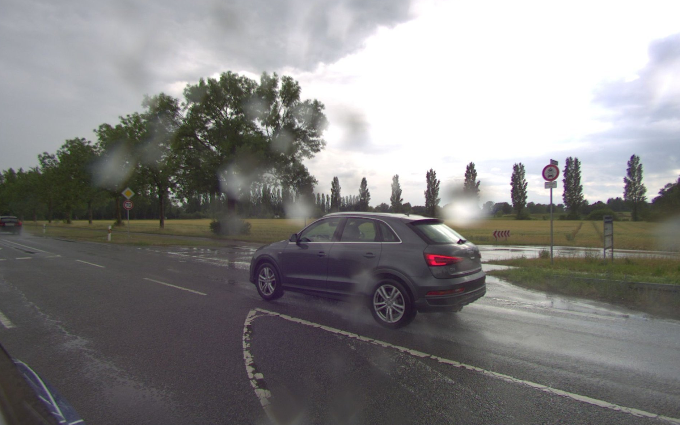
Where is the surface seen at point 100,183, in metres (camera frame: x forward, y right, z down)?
(37.83, -25.49, -3.01)

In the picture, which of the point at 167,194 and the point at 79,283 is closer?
the point at 79,283

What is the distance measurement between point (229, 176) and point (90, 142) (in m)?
35.1

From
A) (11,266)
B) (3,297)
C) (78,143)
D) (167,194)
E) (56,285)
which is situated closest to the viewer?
(3,297)

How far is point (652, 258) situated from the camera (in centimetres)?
1427

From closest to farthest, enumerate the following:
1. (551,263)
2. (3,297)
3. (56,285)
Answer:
(551,263), (3,297), (56,285)

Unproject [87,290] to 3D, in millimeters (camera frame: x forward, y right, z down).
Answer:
(7143, -5069, 1512)

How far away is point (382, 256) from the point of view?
4896 mm

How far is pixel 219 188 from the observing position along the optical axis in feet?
91.2

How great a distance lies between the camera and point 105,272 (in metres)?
9.58

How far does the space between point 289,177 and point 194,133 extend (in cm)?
734

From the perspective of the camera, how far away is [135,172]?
39465mm

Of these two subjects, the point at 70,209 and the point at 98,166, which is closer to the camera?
the point at 98,166

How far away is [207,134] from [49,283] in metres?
21.6

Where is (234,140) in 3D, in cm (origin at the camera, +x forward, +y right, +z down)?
(2517, -739, -492)

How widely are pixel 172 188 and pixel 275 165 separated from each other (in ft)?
59.0

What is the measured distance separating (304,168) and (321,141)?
6269 mm

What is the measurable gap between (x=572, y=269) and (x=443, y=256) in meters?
1.31

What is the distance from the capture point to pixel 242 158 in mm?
25960

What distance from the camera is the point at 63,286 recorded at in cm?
743

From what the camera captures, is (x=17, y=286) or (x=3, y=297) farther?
(x=17, y=286)

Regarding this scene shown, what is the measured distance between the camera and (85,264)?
1157 centimetres

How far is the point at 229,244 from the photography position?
895 inches
